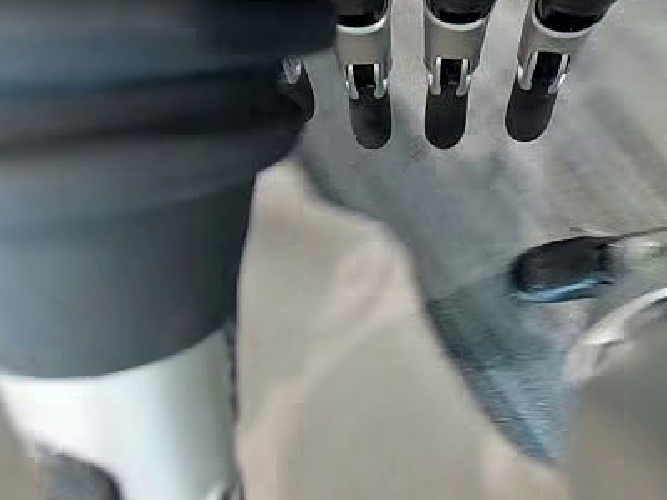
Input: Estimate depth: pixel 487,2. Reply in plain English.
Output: The estimated depth of pixel 487,2 from the camera is 0.126 m.
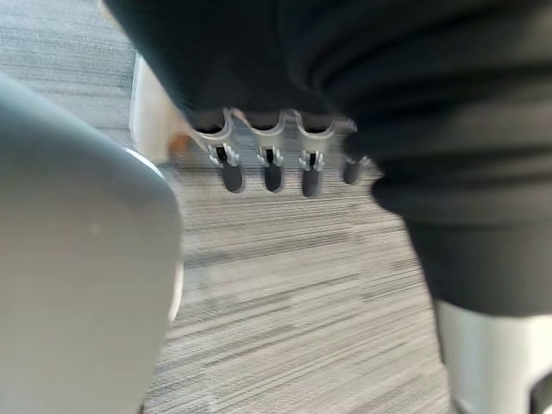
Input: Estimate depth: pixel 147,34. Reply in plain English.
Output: The estimated depth of pixel 147,34 from the camera is 0.066 m.
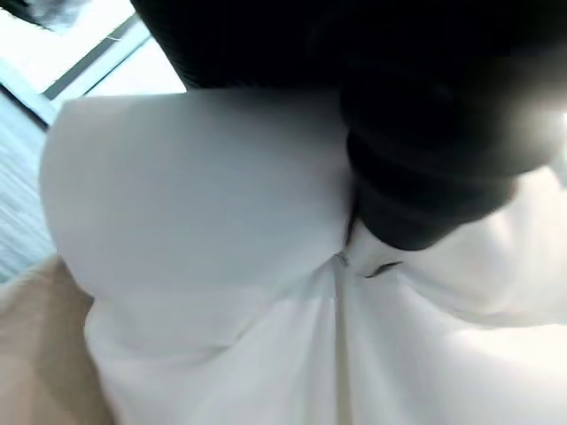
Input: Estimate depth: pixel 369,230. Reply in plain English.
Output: The estimated depth of pixel 369,230 from the camera is 0.090 m.
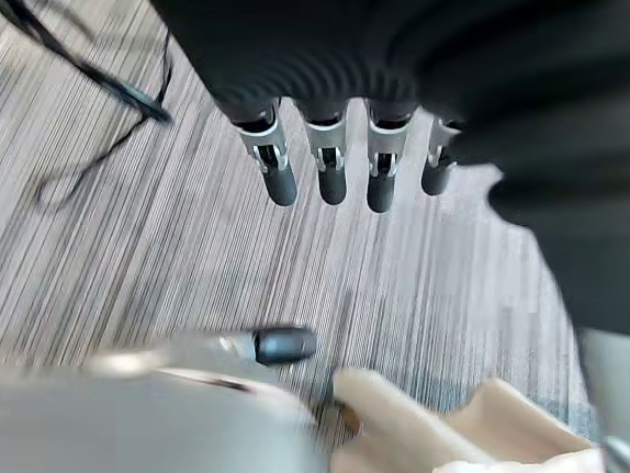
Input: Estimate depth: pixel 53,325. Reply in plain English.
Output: The estimated depth of pixel 53,325 from the camera is 0.509 m.
